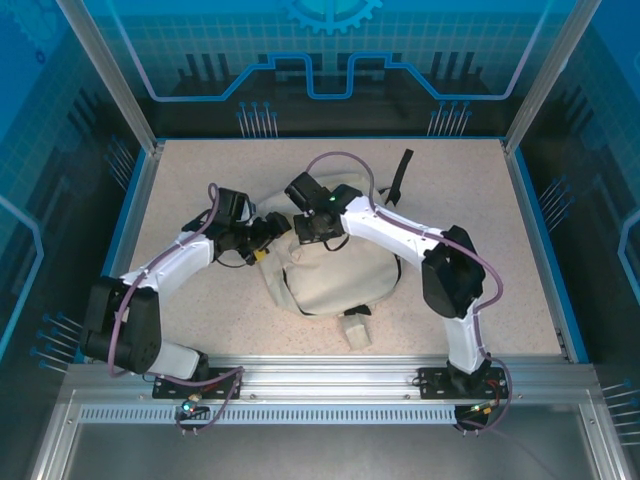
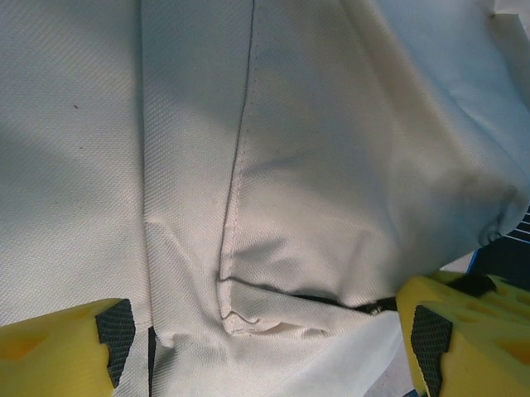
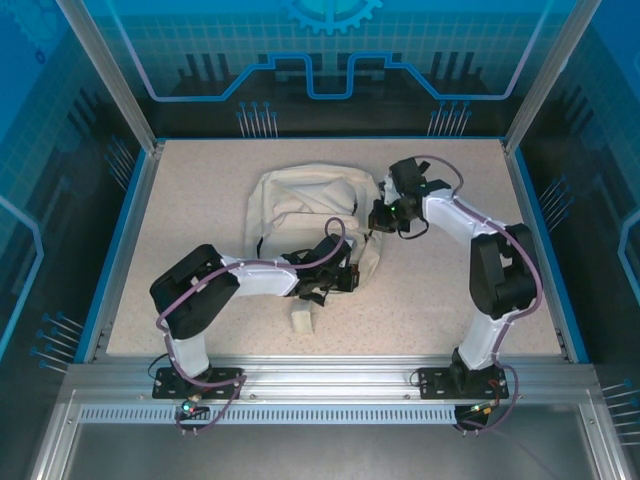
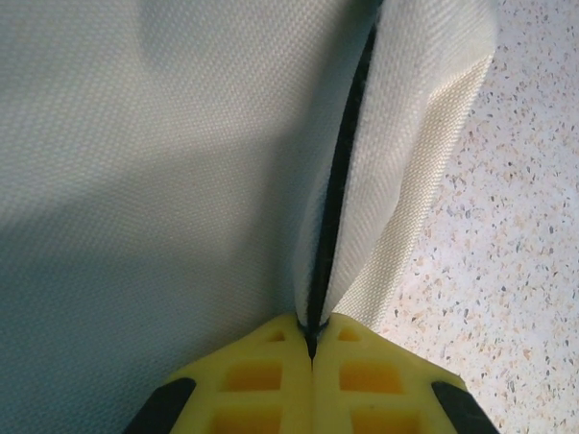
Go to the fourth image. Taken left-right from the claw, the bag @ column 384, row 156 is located 0.016 meters right.
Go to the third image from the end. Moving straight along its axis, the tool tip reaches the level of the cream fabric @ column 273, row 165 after 0.051 meters.
